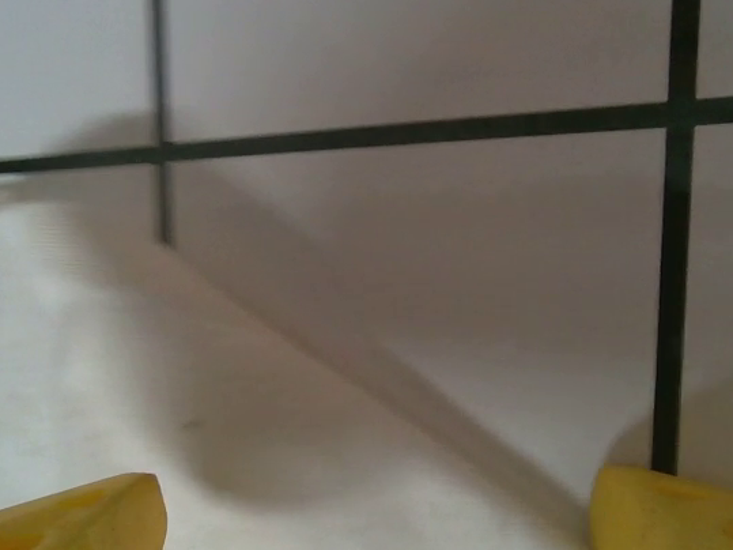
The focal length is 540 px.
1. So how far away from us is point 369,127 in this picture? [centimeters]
Its depth is about 10.2 cm.
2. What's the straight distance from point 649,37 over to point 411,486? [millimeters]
Around 87 mm, point to point.
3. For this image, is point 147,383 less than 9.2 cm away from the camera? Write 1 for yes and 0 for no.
0
